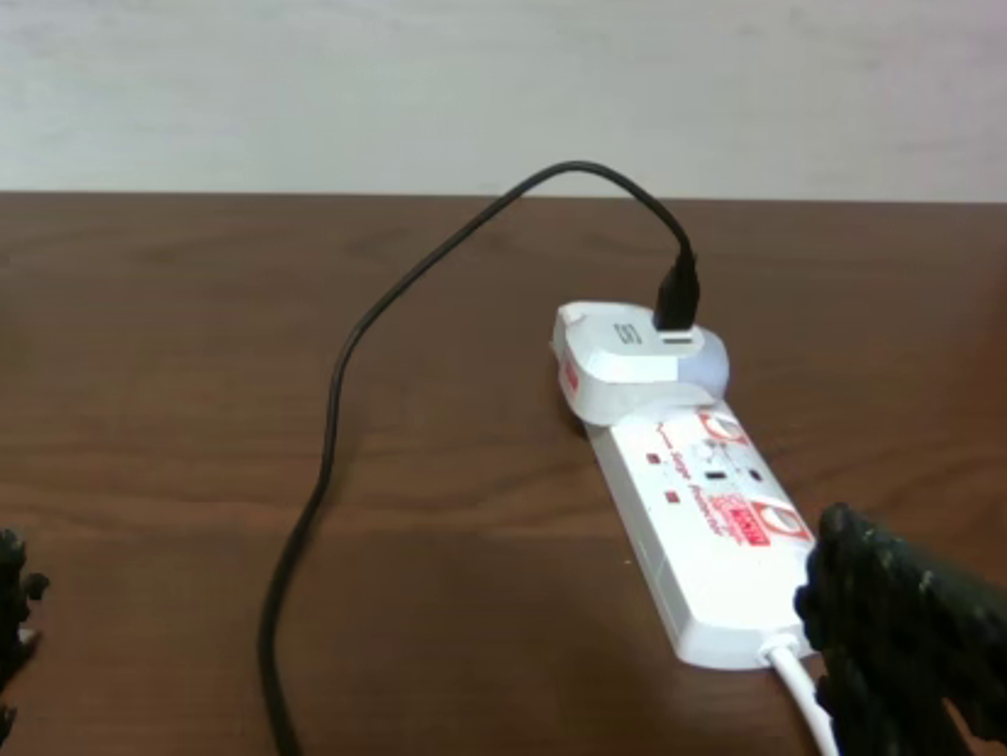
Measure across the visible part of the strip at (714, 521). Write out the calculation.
True span ≈ 6.3 cm
Edge pixels: (636, 556), (783, 492)
Apparent span = √((783 - 636)² + (556 - 492)²) = 160 px
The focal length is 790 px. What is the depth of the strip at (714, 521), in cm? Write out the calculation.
Depth = focal length × true span / apparent span = 790 × 6.3 / 160 = 31.1 cm
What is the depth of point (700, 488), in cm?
30.6
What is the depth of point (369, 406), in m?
0.39
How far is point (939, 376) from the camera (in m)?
0.42
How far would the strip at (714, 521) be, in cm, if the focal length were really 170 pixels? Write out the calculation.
Depth = focal length × true span / apparent span = 170 × 6.3 / 160 = 6.7 cm
